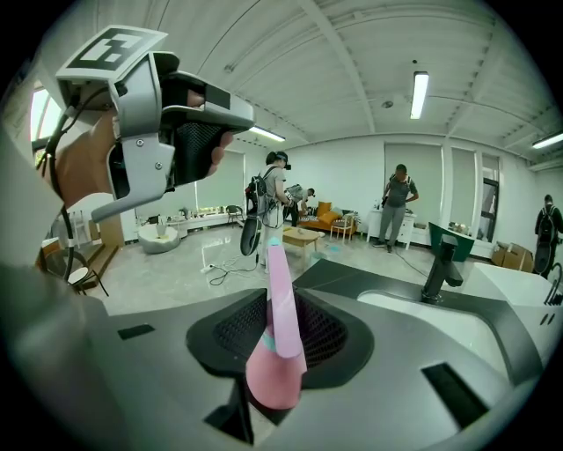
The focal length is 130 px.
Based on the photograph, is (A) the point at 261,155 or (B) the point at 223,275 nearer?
(B) the point at 223,275

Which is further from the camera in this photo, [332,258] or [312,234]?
[332,258]

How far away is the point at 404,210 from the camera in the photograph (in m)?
2.078

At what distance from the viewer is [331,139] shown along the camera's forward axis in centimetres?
338.9

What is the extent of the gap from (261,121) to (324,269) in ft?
11.655

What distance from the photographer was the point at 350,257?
86.27 inches

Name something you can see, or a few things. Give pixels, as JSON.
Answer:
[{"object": "pink spray bottle", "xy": [277, 340]}]

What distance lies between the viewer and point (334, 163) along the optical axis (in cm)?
352.3

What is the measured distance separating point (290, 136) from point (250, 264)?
12.431 ft

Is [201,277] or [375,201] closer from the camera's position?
[201,277]

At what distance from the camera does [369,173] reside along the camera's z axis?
3014 millimetres

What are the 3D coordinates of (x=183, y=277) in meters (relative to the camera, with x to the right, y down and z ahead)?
(-1.352, 0.723, 1.510)

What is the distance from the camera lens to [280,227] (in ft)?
5.383

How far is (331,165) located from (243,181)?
299.4cm

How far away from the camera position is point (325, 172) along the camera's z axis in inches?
147.38

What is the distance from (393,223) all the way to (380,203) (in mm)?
821

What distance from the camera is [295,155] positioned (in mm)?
4233

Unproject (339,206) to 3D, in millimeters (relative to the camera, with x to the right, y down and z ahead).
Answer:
(1716, -527, 3717)
